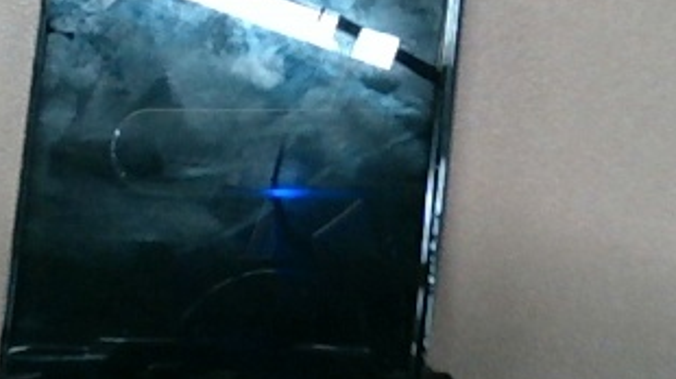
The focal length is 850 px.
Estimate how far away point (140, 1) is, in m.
0.148
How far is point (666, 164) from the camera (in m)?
0.149
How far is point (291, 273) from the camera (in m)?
0.145
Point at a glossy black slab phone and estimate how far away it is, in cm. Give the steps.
Pixel: (227, 245)
Edges: (13, 265), (428, 305)
Size in the image = √((428 − 13)² + (305 − 265)²) = 417 px
True size ≈ 7.2 cm
Depth = focal length × true size ÷ size in the image = 850 × 7.2 ÷ 417 = 14.7 cm
